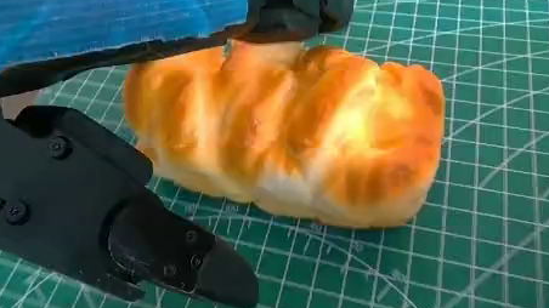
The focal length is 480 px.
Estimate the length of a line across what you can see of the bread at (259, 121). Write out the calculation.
Actual size: about 10.5 cm
Edges: (123, 96), (439, 156)
Apparent size = sqrt((439 - 123)^2 + (156 - 96)^2) = 322 px
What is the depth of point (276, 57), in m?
0.158
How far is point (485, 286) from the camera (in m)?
0.146
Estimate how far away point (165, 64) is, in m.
0.161
